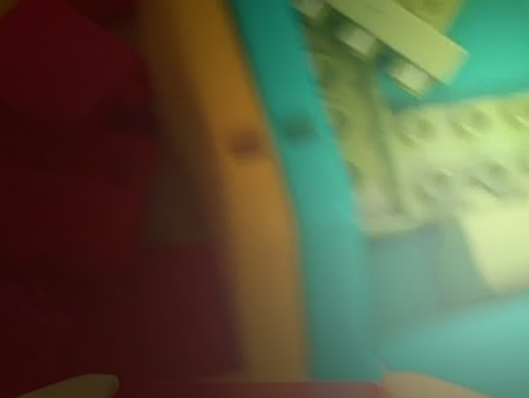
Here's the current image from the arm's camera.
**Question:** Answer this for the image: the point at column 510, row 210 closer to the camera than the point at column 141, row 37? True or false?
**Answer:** True.

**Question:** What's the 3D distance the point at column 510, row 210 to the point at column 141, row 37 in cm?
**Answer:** 10.9 centimeters.

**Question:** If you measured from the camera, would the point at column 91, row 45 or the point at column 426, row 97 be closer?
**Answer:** The point at column 91, row 45.

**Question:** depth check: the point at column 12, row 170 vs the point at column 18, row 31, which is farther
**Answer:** The point at column 18, row 31.

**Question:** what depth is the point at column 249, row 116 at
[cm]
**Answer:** 13.6 centimeters.

